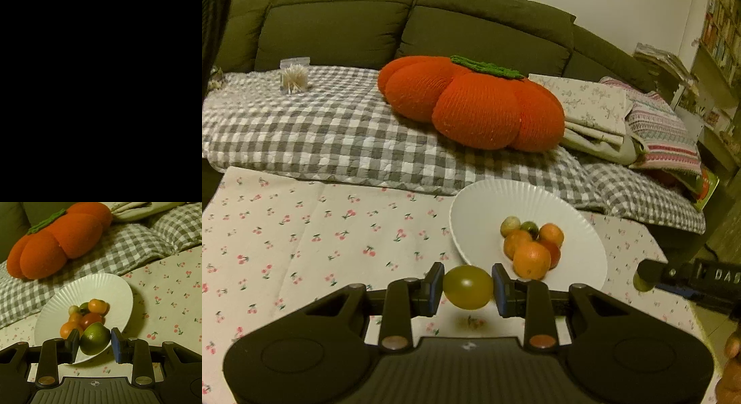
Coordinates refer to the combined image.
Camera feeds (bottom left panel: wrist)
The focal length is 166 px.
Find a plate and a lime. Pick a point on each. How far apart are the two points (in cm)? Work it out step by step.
Plate: at (117, 292), depth: about 31.6 cm
Lime: at (95, 338), depth: about 12.9 cm
Offset across the image: about 5.7 cm
Depth offset = 31.6 - 12.9 = 18.7 cm
Distance = sqrt(offset across the image^2 + depth offset^2) = sqrt(5.7^2 + 18.7^2) = 19.5 cm
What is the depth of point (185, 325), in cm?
23.3
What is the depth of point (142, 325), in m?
0.273
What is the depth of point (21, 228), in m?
0.834
